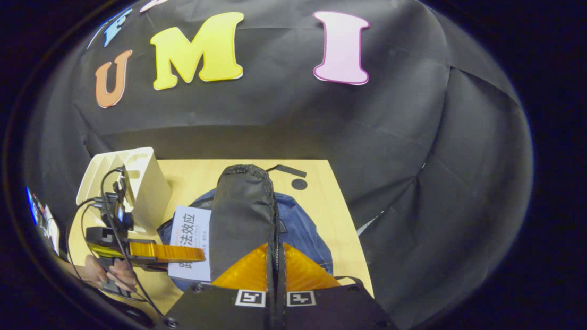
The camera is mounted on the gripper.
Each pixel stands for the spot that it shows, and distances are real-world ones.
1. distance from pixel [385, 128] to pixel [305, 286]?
roughly 62.8 cm
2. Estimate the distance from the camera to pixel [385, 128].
roughly 55.9 cm
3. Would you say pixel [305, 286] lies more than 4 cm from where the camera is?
yep
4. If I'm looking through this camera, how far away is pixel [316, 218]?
roughly 49.1 cm
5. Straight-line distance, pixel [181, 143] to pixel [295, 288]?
roughly 72.2 cm
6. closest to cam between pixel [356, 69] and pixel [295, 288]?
pixel [295, 288]
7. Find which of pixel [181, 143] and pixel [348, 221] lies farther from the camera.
pixel [181, 143]
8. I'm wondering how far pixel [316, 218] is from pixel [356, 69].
roughly 52.5 cm
